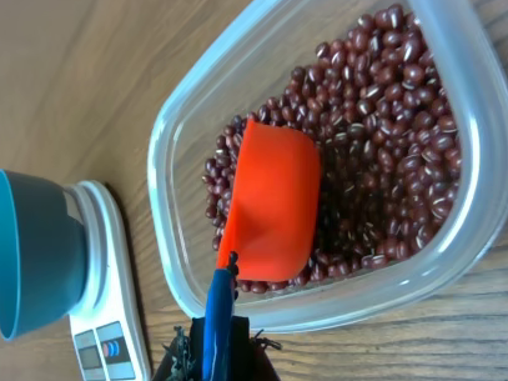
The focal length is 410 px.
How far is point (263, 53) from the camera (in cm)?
16.8
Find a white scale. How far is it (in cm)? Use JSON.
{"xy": [104, 315], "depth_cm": 40.3}
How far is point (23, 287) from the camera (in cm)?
33.5
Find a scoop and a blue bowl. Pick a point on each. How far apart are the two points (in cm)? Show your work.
Scoop: at (271, 224), depth ≈ 14.2 cm
Blue bowl: at (35, 232), depth ≈ 34.5 cm
Difference across the image ≈ 18.1 cm
Depth difference = 34.5 - 14.2 = 20.3 cm
Straight-line distance = sqrt(difference across the image^2 + depth difference^2) = sqrt(18.1^2 + 20.3^2) = 27.2 cm
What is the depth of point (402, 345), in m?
0.19
